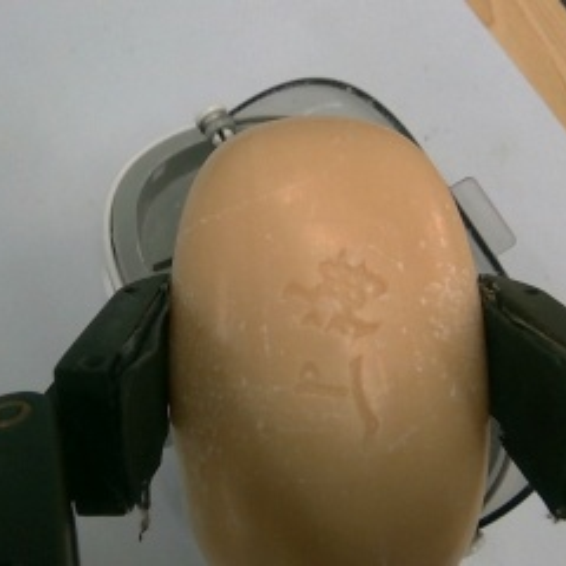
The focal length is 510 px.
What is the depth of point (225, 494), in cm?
7.9
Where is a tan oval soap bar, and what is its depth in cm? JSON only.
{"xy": [328, 392], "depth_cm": 7.5}
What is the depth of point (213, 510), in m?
0.08
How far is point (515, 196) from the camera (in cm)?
19.9
